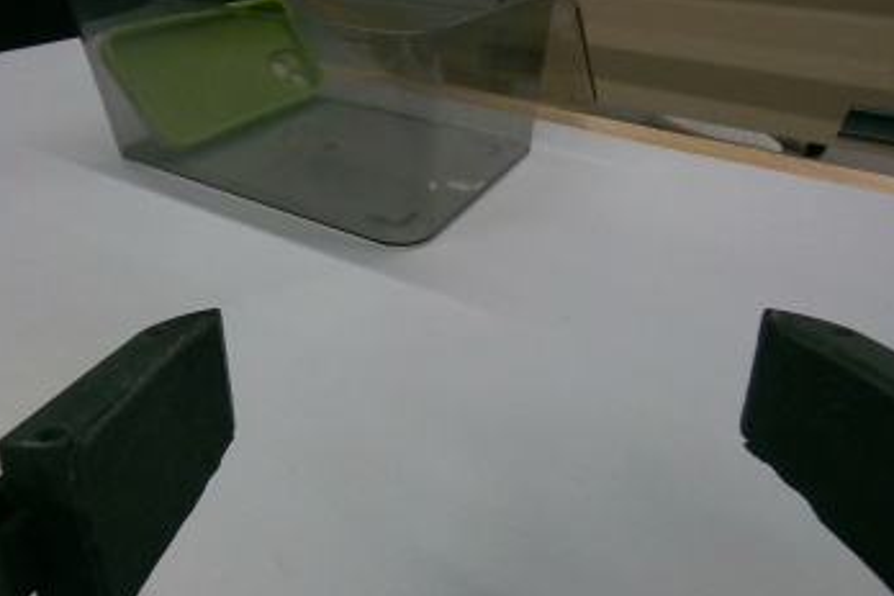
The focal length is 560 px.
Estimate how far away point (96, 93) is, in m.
0.442
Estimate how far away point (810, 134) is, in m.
1.210
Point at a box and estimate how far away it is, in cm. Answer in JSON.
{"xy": [332, 101], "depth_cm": 24.1}
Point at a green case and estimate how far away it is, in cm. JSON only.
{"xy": [214, 68], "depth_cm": 26.4}
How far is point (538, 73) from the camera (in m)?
0.328
